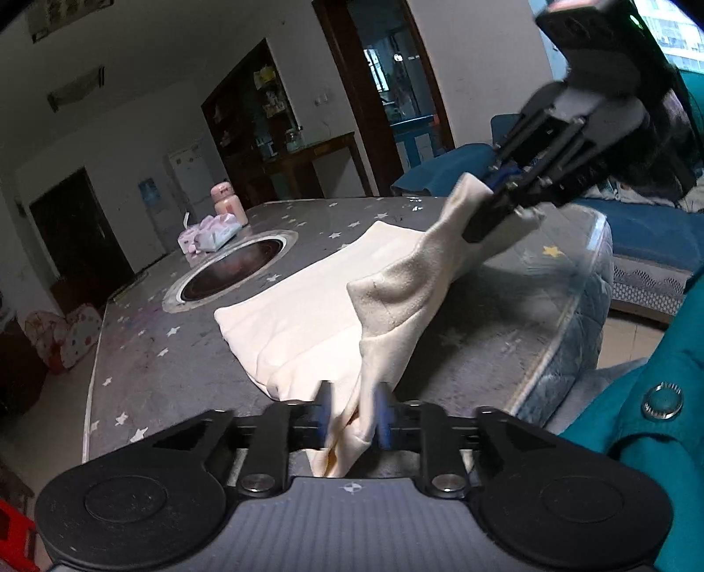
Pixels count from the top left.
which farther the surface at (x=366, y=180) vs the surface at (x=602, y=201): The surface at (x=366, y=180)
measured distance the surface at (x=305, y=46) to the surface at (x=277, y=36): 1.4 feet
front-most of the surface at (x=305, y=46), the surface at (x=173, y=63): The surface at (x=305, y=46)
